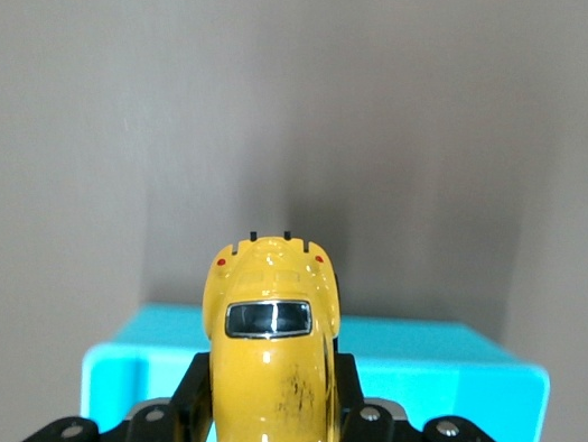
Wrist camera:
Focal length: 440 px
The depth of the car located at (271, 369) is 131 mm.
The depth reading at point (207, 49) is 339 mm.
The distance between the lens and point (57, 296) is 358 mm.
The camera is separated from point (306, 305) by 137 mm.
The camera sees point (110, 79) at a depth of 334 mm.
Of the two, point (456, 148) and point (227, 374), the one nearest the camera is point (227, 374).
